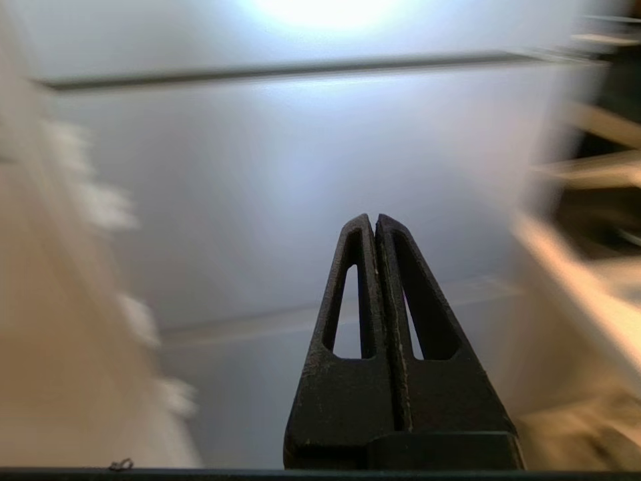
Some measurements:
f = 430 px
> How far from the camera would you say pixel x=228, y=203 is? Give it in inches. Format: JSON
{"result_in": 20.7}
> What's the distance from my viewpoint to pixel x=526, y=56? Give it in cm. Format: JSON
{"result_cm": 47.4}
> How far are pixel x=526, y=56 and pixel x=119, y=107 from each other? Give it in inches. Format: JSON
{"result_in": 17.2}
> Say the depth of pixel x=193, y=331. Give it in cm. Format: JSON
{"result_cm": 65.2}
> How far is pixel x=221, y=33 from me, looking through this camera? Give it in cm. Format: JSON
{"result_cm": 39.5}
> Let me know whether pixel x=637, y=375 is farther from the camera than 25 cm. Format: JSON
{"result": true}
